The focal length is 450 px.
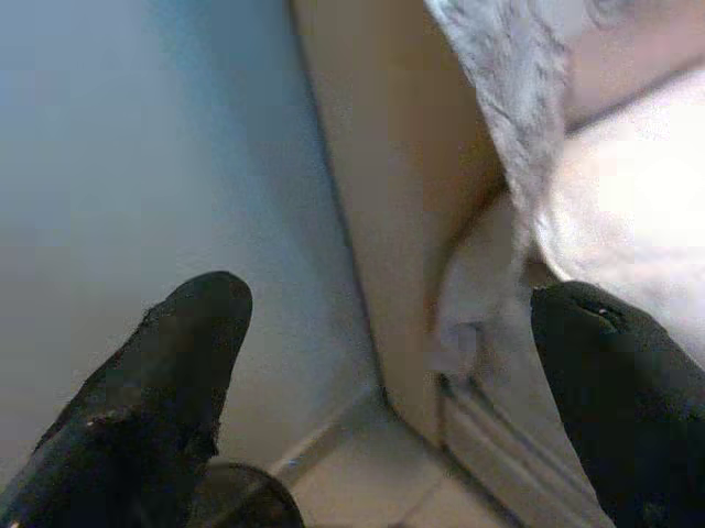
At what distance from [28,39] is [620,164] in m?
0.47

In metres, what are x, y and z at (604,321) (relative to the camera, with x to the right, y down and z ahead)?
(0.043, 0.010, 0.077)

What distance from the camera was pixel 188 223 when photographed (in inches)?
16.95

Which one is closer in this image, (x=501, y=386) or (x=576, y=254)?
(x=576, y=254)

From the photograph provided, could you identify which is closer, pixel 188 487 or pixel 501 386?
pixel 188 487

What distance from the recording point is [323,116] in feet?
1.33

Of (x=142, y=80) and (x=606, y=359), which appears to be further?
(x=142, y=80)

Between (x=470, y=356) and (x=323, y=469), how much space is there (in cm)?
50.0

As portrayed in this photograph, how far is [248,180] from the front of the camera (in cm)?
44.4

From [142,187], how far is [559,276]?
358 mm

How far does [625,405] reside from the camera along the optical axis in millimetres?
68

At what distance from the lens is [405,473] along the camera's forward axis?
83.2 centimetres

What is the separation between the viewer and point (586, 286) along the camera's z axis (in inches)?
3.53

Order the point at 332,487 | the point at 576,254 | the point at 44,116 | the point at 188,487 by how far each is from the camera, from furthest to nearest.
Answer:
the point at 332,487 → the point at 576,254 → the point at 44,116 → the point at 188,487

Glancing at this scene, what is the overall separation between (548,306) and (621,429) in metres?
0.03

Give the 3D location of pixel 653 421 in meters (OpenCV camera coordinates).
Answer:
(0.042, 0.022, 0.063)

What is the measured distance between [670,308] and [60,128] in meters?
0.47

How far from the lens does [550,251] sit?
0.37 metres

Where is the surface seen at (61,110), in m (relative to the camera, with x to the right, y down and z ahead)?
(-0.212, -0.110, 0.321)

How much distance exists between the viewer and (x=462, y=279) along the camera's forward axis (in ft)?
1.21

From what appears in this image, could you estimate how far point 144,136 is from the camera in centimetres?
36.6

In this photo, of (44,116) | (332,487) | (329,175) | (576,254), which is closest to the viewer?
(44,116)

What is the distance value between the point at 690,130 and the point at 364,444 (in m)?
0.72
